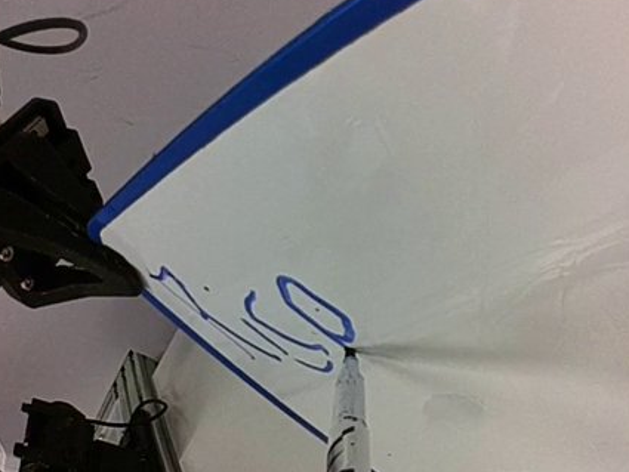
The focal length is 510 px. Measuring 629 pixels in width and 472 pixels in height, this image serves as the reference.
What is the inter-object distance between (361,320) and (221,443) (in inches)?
14.50

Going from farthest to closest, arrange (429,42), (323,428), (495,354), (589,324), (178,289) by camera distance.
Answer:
1. (323,428)
2. (178,289)
3. (495,354)
4. (589,324)
5. (429,42)

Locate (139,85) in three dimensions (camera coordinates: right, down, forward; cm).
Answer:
(-20.5, -17.7, 55.9)

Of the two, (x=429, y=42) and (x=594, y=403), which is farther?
(x=594, y=403)

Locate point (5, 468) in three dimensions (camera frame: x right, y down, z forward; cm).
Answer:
(-30.7, 22.0, 40.1)

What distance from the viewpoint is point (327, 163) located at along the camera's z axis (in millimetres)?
97

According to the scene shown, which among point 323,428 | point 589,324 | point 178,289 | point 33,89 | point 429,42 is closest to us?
point 429,42

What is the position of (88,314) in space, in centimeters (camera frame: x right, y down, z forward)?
(-29.8, 9.9, 62.1)

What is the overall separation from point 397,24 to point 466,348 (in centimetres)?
8.6

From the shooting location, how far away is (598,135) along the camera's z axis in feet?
0.221

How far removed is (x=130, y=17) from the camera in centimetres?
53.0

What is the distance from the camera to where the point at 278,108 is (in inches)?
3.61

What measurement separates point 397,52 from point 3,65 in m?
0.580

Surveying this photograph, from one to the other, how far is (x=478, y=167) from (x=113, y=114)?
0.558 metres

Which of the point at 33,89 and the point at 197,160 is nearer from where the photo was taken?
the point at 197,160

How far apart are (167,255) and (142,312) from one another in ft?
1.744

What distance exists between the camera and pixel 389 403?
170mm

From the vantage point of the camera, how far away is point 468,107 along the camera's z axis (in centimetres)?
7.5

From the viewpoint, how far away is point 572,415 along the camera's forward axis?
12.7 centimetres

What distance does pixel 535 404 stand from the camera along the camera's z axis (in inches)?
5.17

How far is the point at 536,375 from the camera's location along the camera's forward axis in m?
0.120

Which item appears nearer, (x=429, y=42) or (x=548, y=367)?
(x=429, y=42)

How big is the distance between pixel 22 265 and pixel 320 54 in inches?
7.22
